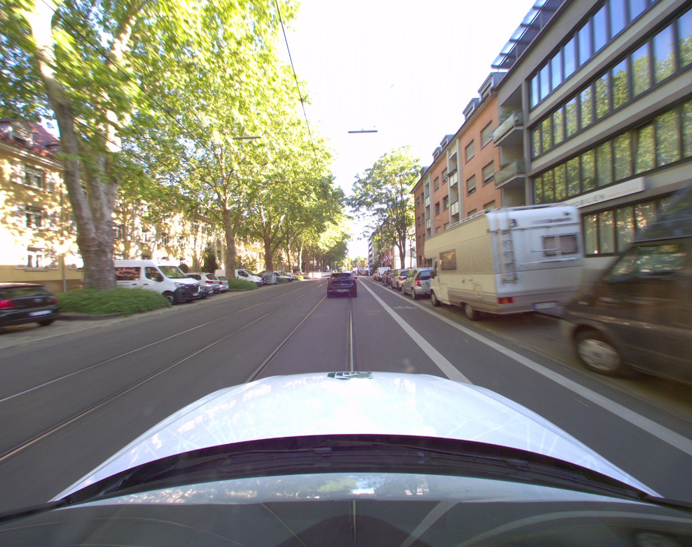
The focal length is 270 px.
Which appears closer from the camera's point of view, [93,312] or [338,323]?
[338,323]

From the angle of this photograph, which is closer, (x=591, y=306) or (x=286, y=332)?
(x=591, y=306)

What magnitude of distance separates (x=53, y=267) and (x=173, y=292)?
1495cm

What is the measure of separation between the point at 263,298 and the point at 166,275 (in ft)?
16.7

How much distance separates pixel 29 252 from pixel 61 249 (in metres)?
2.01

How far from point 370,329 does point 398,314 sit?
249 centimetres

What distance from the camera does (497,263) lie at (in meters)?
6.50

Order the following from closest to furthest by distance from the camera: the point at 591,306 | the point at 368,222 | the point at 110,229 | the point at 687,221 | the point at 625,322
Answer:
1. the point at 687,221
2. the point at 625,322
3. the point at 591,306
4. the point at 110,229
5. the point at 368,222

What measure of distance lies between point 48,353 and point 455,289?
10.4 metres

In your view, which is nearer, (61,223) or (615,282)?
(615,282)

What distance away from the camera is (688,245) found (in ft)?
9.34

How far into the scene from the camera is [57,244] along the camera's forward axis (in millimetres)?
21199

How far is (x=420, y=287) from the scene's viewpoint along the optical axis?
1365cm

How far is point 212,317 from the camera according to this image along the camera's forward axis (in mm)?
9805

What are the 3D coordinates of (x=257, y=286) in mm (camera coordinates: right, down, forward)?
(-8489, 1191, 26252)

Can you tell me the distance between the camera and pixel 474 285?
7.42 m

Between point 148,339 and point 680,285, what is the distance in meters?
9.32

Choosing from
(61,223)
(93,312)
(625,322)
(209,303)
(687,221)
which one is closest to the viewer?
(687,221)

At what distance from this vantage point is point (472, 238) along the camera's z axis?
7283 millimetres

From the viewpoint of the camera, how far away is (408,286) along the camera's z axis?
15331mm

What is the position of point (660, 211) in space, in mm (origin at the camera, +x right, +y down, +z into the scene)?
(3642, -709, 3138)

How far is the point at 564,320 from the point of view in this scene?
457 cm

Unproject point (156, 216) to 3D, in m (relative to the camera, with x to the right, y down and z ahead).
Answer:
(-17.78, -5.27, 25.60)
